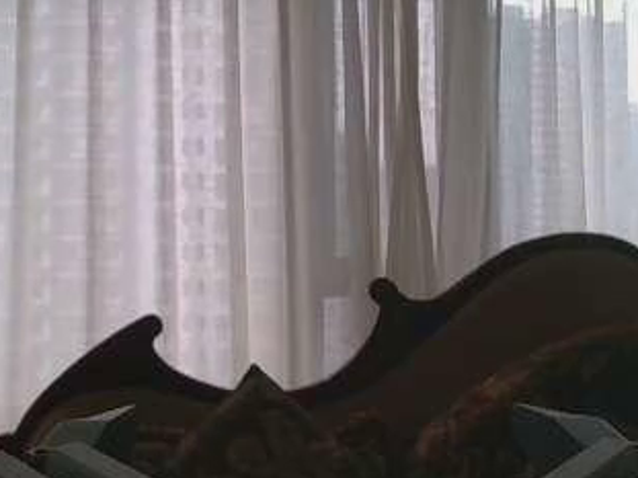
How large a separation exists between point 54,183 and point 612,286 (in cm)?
156.6

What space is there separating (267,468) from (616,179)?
1770 millimetres

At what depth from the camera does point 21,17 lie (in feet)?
7.692

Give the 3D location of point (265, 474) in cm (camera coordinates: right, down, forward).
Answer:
(-10.0, 43.5, 148.9)

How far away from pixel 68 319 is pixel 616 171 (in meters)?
1.838

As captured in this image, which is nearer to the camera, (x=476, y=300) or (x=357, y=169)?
(x=476, y=300)

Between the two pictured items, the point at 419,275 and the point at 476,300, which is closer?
the point at 476,300

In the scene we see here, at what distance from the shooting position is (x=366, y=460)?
1.671 meters

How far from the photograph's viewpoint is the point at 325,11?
2.532m

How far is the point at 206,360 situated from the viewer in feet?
8.023

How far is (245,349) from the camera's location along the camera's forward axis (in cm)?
246.2

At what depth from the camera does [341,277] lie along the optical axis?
2.530 meters

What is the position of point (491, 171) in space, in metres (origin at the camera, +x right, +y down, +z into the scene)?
(0.559, -0.223, 2.657)

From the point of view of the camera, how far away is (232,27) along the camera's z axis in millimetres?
2473

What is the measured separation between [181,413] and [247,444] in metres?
0.236

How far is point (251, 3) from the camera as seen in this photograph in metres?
2.485

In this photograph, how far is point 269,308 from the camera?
8.143 ft

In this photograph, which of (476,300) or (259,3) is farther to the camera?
(259,3)

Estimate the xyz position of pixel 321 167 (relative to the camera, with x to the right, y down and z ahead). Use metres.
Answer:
(0.004, -0.226, 2.520)

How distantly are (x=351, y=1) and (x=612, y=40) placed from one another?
0.912 metres

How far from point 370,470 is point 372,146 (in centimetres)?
118.0
